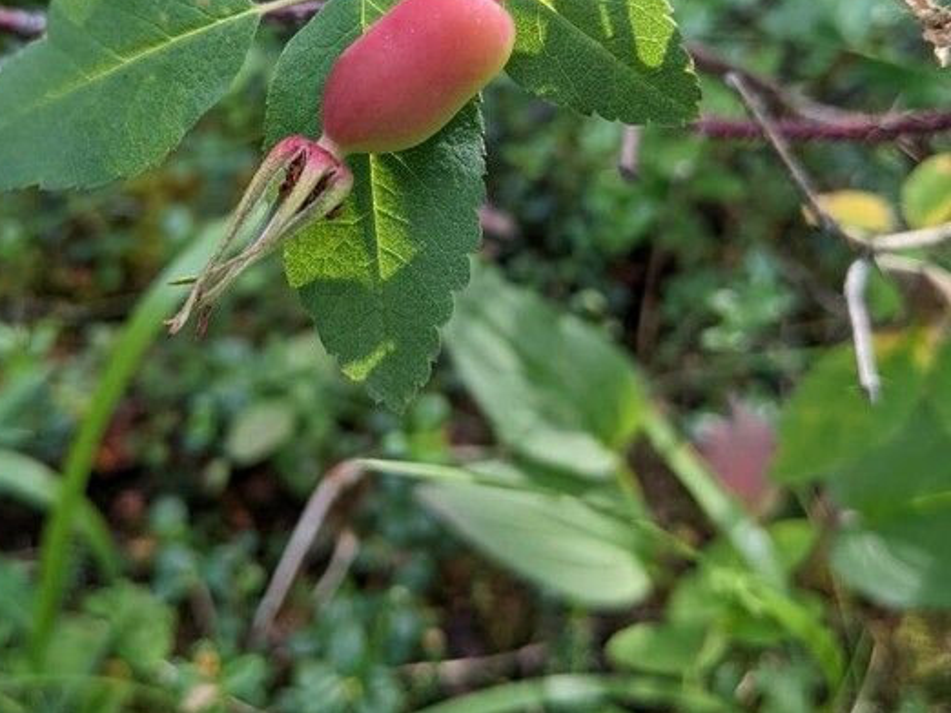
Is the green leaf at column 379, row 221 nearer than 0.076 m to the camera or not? No.
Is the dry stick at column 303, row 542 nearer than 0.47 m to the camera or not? Yes.
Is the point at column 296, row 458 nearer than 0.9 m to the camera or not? Yes.
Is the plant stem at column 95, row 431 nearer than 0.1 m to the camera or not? No.
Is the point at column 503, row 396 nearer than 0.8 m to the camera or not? Yes.
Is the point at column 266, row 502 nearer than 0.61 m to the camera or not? Yes.
